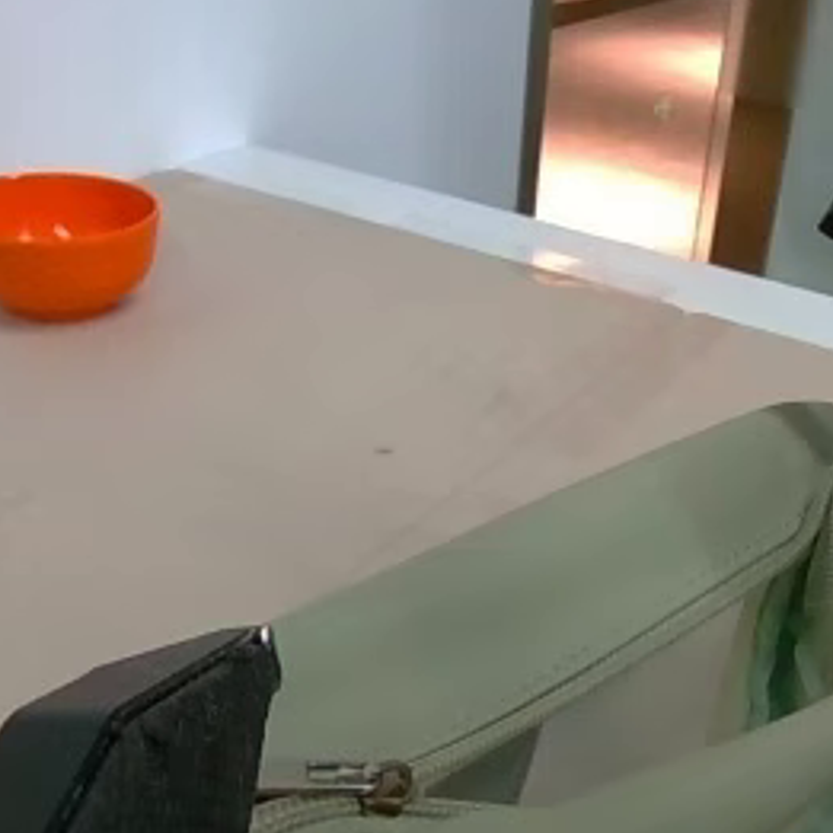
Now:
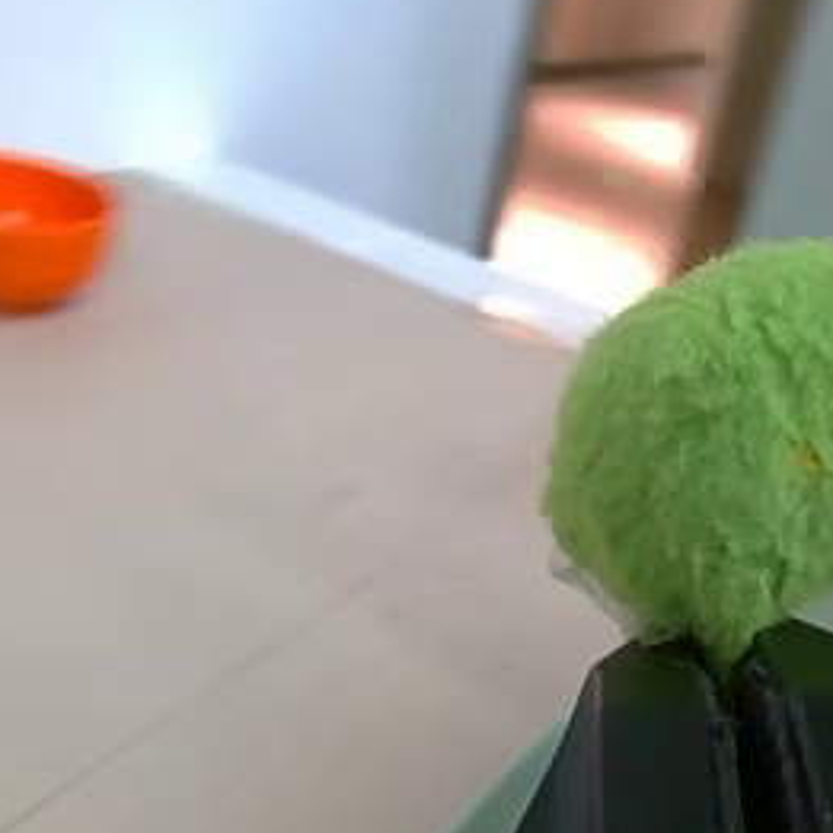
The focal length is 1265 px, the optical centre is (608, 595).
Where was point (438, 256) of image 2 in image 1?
[474, 215]
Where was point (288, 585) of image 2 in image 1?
[344, 535]
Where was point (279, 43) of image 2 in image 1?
[296, 26]
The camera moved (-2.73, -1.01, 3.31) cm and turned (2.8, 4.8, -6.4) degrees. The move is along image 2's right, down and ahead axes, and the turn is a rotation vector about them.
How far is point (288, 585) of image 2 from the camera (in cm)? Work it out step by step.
In image 1: (344, 535)
Lens distortion: small
Without the rotation = (344, 535) rotated by (-2.8, -4.8, 6.4) degrees = (237, 561)
Disparity in x = 237 − 288 = -51 px
Pixels from centre = 237 − 608 = -371 px
Depth = (focal length × move right − pixels from centre × move ahead) / disparity = (1265 × (-2.73) − (-371) × 3.31) / (-51) = (-3453.45 − (-1228.01)) / (-51) = -2225.44 / (-51) = 43.6 cm
